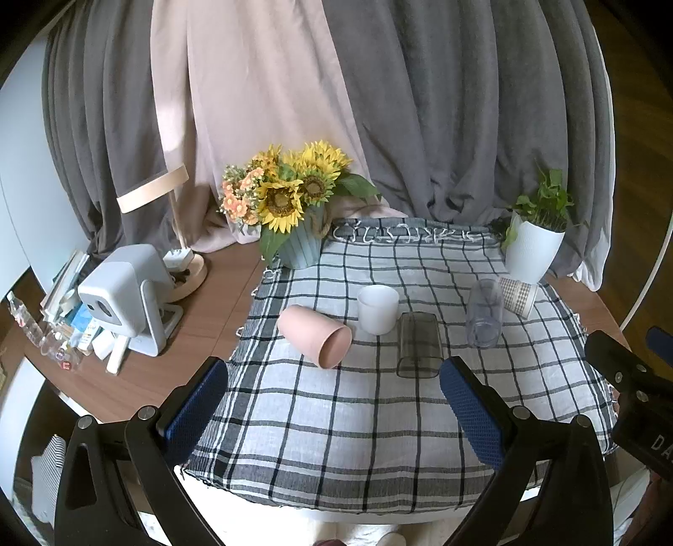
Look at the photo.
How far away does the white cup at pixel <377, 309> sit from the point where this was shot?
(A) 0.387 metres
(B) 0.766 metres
A
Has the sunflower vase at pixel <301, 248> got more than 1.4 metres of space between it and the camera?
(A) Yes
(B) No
B
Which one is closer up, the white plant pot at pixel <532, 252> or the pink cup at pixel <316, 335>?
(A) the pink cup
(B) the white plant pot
A
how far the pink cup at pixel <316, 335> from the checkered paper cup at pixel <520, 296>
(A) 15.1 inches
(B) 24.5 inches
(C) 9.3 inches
A
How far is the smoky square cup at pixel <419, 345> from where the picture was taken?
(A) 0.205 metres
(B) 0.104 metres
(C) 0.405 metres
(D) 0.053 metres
C
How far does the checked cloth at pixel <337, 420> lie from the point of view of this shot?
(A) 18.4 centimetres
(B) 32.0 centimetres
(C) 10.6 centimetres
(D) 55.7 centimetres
B
